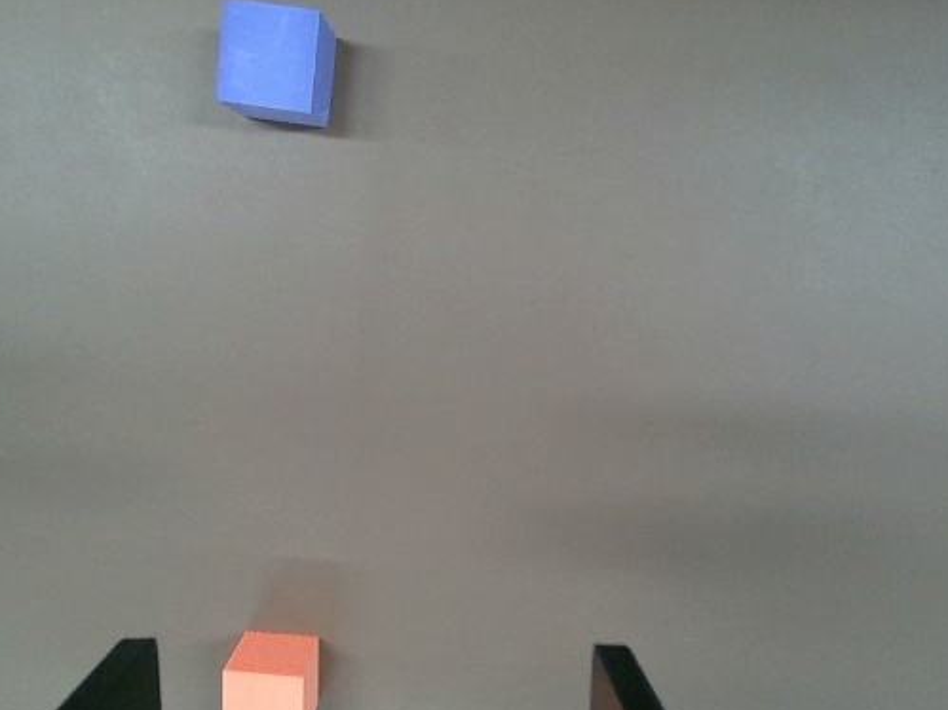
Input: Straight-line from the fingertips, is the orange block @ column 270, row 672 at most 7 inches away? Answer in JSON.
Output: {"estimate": false}
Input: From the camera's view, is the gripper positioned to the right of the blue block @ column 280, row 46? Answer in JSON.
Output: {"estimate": true}
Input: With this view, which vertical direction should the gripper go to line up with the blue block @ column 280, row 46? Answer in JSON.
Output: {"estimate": "up"}
